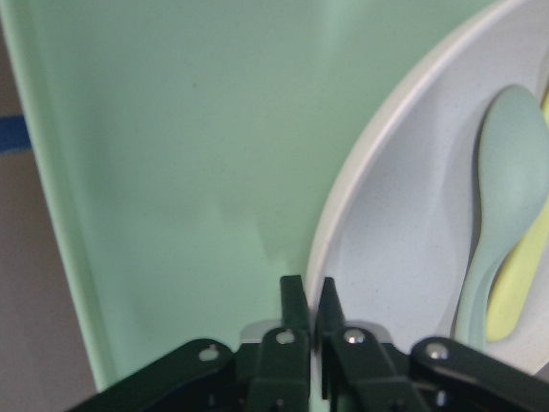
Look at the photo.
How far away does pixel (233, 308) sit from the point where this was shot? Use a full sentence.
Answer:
From the viewpoint of this photo, pixel (233, 308) is 19.2 cm away.
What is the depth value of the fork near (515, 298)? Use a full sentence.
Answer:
Relative to the camera, the fork near (515, 298) sits at a depth of 26.0 cm.
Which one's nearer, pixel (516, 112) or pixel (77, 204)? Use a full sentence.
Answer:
Of pixel (77, 204) and pixel (516, 112), the one nearer the lens is pixel (77, 204).
